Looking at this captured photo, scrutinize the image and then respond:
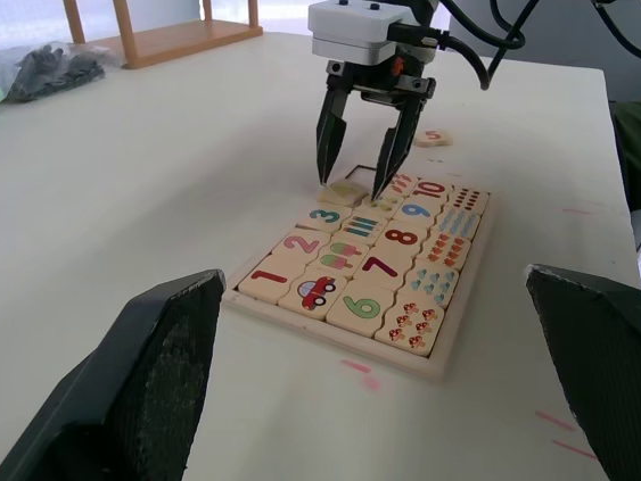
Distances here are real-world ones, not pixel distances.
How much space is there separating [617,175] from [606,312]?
1.276 feet

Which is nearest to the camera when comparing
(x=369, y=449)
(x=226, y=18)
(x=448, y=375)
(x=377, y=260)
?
(x=369, y=449)

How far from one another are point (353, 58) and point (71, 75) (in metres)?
0.472

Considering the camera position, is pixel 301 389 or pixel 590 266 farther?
pixel 590 266

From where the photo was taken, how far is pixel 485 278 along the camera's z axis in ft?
0.869

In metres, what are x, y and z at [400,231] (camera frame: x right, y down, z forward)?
(0.054, -0.006, 0.301)

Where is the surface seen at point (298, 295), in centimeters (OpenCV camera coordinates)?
(-1.2, 3.0, 24.7)

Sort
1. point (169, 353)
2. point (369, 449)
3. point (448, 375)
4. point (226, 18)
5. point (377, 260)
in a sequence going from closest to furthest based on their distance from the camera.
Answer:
point (169, 353), point (369, 449), point (448, 375), point (377, 260), point (226, 18)

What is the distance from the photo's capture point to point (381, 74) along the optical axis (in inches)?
11.54

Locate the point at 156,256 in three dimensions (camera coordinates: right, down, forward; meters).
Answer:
(-0.100, 0.010, 0.278)

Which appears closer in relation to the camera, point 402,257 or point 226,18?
point 402,257

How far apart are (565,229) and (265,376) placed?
238 mm

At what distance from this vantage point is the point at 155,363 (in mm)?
66

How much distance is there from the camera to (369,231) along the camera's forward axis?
30.1 centimetres

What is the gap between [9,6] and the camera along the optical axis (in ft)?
2.384

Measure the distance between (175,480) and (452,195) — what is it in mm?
306

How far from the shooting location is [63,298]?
244mm

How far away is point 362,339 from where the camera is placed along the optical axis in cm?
22.3

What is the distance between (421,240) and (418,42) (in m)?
0.121

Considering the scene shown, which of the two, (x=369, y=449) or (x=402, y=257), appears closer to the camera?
(x=369, y=449)

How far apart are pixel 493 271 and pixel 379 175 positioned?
0.106 meters

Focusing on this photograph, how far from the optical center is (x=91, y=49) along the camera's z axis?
63.2cm

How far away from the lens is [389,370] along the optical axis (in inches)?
8.19
